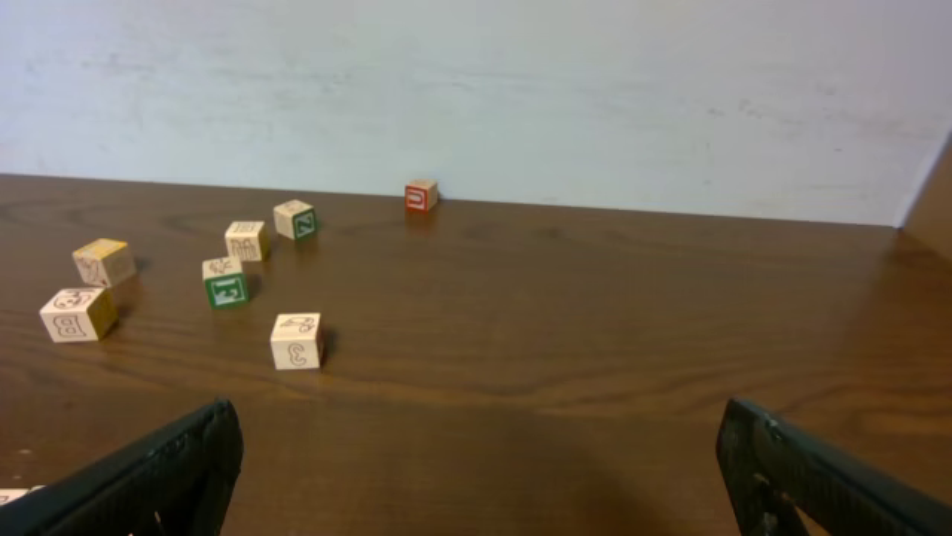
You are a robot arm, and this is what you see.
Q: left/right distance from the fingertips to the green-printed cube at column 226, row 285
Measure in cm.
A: Close to 20.2 cm to the left.
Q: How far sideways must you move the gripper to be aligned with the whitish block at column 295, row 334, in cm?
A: Roughly 12.2 cm to the left for the whitish block at column 295, row 334.
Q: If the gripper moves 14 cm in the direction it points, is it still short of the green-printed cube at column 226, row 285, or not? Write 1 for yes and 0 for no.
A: 1
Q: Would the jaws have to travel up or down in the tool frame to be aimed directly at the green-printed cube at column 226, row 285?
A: In the end effector's frame, the vertical direction toward the green-printed cube at column 226, row 285 is down.
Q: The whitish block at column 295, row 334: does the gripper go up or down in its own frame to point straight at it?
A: To aim directly at the whitish block at column 295, row 334, the end effector must shift, in its own frame, down.
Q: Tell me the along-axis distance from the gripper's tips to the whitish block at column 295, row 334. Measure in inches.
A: 8.2 in from the fingertips.
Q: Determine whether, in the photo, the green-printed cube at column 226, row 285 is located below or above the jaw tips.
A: The green-printed cube at column 226, row 285 appears above the jaw tips in the photo.
